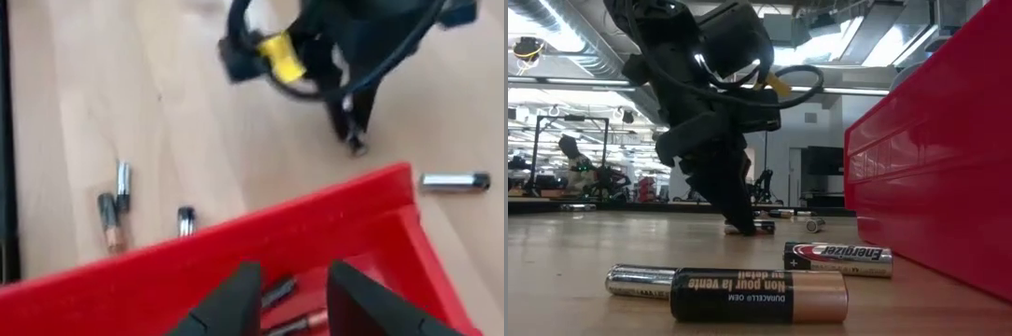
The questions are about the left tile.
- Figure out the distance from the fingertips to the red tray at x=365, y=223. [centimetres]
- That's about 16.7 centimetres.
